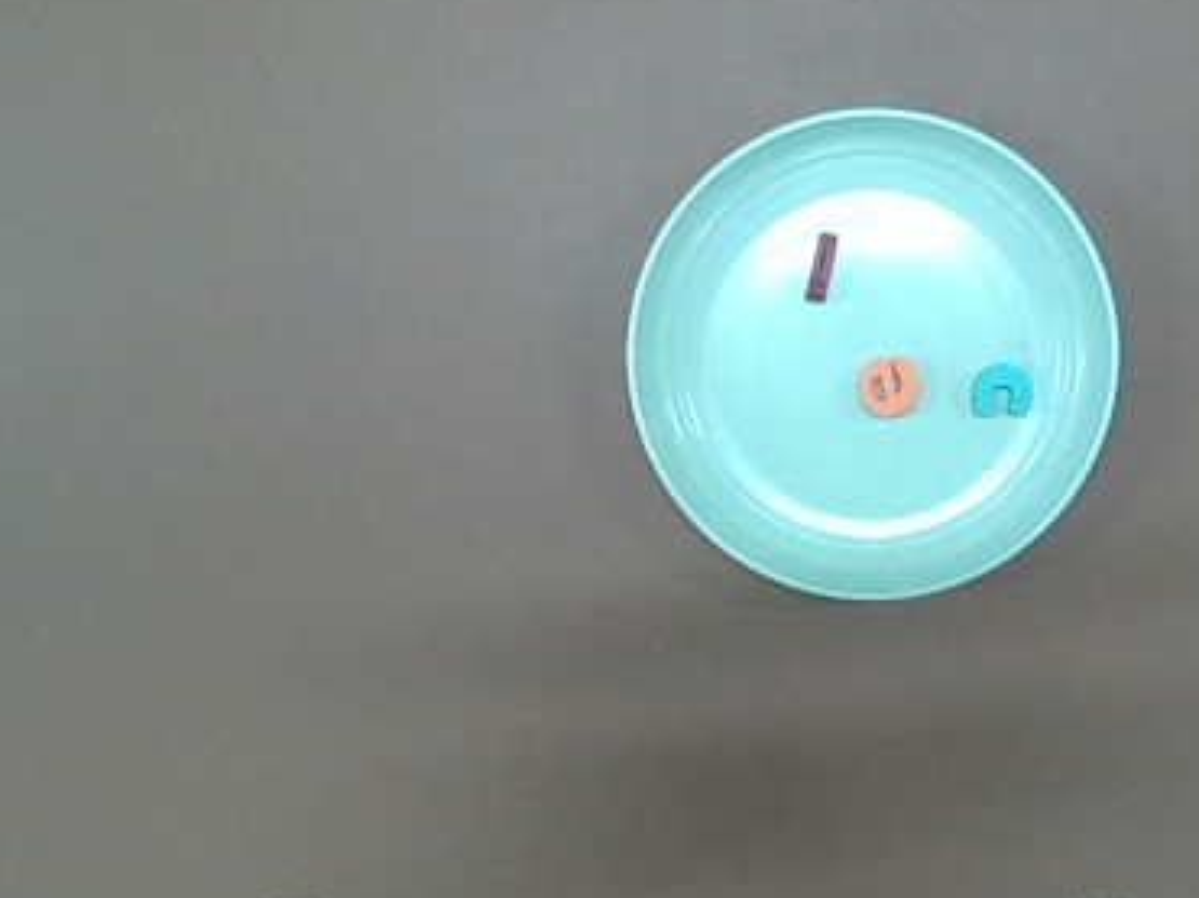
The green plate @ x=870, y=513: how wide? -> 19.7 cm
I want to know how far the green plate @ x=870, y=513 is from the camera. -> 53.0 cm
